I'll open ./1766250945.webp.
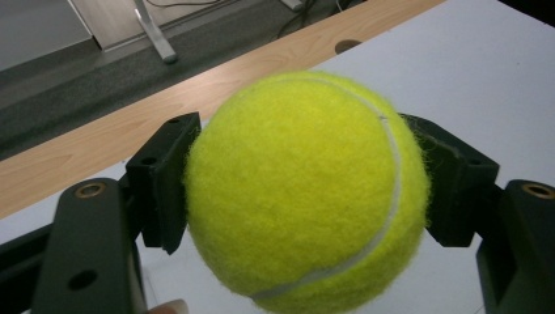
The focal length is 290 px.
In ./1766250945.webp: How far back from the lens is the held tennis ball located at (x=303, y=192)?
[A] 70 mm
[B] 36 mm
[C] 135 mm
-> A
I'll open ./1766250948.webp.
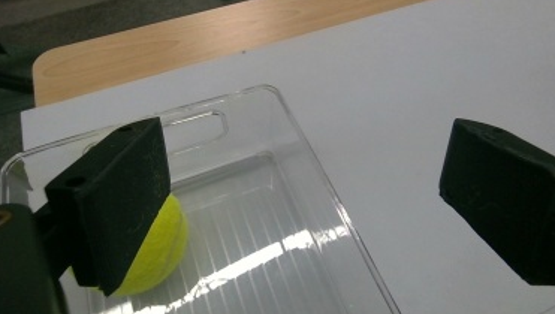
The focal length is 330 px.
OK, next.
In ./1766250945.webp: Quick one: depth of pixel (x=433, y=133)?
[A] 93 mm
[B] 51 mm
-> A
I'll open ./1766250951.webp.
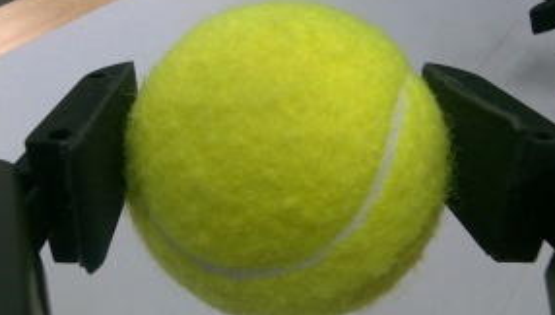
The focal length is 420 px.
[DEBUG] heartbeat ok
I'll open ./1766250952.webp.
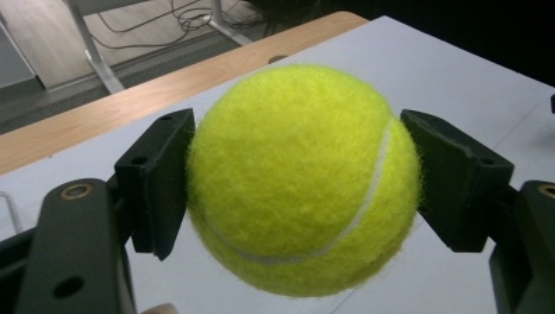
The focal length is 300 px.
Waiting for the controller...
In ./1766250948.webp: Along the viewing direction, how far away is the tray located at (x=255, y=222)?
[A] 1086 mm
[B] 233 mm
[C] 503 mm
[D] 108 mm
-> B
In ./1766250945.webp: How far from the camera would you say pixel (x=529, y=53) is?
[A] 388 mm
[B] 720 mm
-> A
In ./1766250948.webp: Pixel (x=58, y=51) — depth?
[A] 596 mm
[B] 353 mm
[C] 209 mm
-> B
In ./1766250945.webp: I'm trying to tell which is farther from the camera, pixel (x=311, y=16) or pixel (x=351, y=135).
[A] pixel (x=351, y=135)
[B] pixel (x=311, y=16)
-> B
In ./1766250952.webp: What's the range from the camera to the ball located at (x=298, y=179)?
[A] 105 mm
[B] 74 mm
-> B
